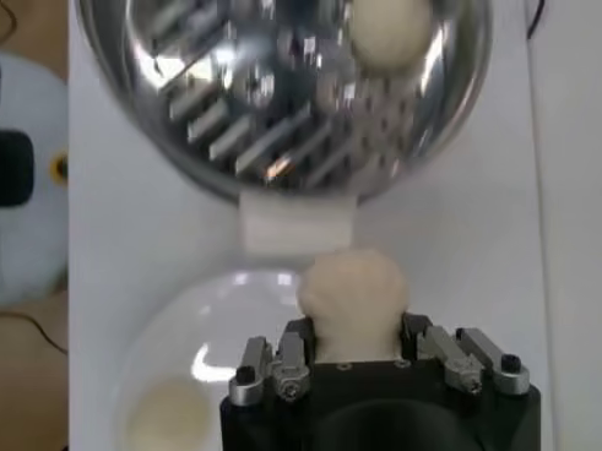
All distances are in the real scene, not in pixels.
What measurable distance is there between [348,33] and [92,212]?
1.099 ft

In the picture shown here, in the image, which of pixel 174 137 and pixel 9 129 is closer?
pixel 174 137

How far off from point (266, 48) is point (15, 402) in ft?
3.986

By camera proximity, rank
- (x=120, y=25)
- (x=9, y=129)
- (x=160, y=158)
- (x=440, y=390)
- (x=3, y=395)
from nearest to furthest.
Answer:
1. (x=440, y=390)
2. (x=120, y=25)
3. (x=160, y=158)
4. (x=9, y=129)
5. (x=3, y=395)

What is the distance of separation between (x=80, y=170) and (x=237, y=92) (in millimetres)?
234

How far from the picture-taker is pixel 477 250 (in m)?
0.525

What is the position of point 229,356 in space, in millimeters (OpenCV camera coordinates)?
(-81, 150, 469)

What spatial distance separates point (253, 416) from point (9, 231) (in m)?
0.992

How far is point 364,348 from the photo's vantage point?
0.720ft

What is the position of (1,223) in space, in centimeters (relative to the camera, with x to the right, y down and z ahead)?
(-63.7, -0.3, 91.8)

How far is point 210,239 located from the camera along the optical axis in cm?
48.4

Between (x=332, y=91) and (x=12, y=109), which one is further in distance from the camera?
(x=12, y=109)

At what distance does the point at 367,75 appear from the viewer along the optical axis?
0.364 m

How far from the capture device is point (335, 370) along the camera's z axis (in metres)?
0.160

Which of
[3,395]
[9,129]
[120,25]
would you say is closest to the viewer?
[120,25]

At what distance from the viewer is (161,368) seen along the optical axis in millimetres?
455

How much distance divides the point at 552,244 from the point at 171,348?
1.679ft

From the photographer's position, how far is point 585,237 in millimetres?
541

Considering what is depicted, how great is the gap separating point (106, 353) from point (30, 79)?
811mm

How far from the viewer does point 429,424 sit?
0.406 feet

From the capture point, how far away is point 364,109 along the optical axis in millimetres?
363

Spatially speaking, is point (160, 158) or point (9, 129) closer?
point (160, 158)

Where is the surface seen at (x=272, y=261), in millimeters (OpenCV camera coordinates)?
(-33, 43, 487)
